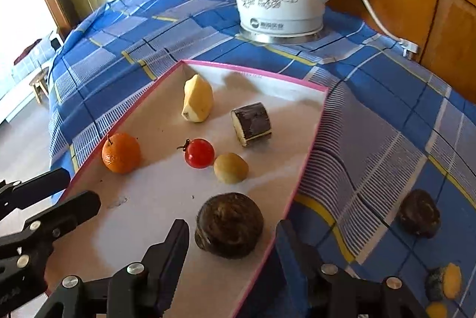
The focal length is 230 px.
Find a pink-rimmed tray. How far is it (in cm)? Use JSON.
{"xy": [142, 202], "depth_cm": 19.5}
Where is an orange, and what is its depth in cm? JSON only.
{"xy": [122, 154], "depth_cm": 19.4}
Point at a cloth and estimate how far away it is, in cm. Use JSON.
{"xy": [396, 131], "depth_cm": 20.6}
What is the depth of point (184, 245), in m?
0.101
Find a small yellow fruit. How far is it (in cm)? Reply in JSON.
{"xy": [231, 168], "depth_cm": 17.6}
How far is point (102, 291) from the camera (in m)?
0.063
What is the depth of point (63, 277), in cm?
15.8
